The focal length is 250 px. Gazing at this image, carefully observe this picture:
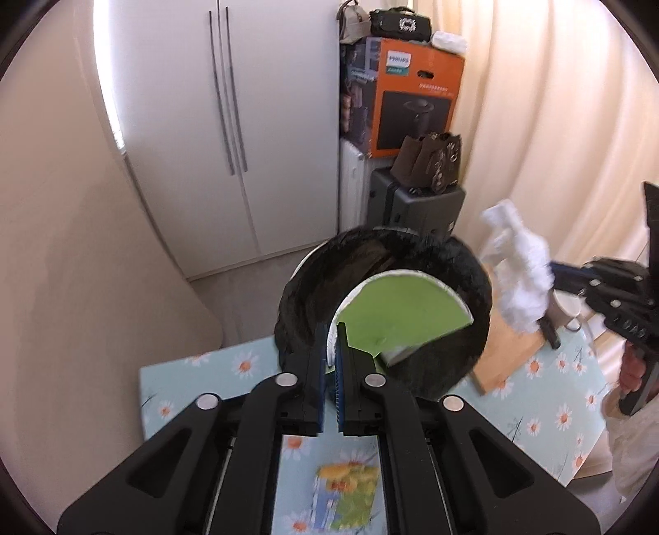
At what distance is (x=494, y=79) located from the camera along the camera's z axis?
62.4cm

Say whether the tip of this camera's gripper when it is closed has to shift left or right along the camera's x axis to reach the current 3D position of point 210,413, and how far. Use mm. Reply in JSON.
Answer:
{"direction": "left", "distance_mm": 35}

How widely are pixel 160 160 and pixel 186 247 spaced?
533 mm

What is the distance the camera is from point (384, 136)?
3.034 ft

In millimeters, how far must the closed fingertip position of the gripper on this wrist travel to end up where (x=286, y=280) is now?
1366

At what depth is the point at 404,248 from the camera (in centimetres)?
36.1

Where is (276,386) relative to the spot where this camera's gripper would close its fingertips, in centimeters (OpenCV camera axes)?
(-1.7, 0.4, -5.5)

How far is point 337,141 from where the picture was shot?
45.68 inches

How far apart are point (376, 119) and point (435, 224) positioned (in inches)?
20.29

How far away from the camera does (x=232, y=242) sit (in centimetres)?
135.9

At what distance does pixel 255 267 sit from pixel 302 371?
151.4cm

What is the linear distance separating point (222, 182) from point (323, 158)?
51.4 centimetres

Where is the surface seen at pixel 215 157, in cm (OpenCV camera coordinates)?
(-50.8, -49.5, 98.5)

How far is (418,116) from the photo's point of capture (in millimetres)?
887

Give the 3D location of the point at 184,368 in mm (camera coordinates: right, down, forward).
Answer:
(-265, 184, 388)

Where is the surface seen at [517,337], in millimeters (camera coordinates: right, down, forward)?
(389, 143, 406)

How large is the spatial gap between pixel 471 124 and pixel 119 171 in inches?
51.94

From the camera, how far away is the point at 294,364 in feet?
0.300

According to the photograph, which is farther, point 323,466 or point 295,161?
point 295,161

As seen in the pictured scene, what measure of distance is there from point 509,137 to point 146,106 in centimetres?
143.8

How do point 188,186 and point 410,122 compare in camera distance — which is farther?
point 188,186

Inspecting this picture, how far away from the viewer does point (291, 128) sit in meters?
1.029

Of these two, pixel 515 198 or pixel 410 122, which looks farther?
pixel 410 122

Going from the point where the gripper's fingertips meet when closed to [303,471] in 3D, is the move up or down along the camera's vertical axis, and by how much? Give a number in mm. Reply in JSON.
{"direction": "down", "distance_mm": 266}

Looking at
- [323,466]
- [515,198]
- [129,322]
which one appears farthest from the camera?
[515,198]

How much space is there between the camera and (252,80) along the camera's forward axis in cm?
79.6

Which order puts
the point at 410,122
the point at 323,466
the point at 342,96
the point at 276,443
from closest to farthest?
the point at 276,443 < the point at 323,466 < the point at 410,122 < the point at 342,96
